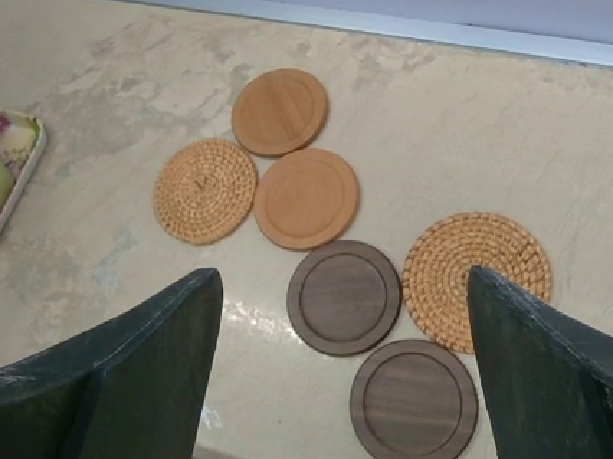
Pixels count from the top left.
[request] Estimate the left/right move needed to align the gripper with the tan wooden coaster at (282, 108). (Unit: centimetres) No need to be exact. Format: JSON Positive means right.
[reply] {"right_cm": -6}
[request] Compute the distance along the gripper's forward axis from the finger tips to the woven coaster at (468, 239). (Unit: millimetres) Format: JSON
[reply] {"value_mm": 177}
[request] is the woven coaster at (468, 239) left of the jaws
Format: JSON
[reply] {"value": false}
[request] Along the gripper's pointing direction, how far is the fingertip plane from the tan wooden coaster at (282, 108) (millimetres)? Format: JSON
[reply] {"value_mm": 315}
